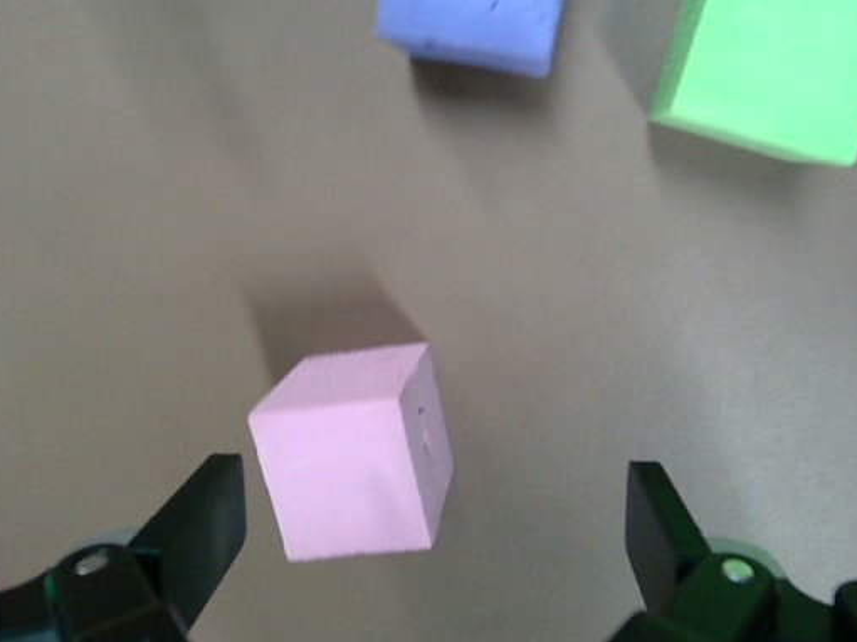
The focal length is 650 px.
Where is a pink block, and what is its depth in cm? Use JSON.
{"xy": [350, 429], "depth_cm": 24.1}
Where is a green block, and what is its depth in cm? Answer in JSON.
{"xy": [792, 22], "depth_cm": 19.9}
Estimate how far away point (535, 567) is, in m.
0.309
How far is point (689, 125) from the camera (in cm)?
22.6
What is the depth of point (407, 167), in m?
0.280
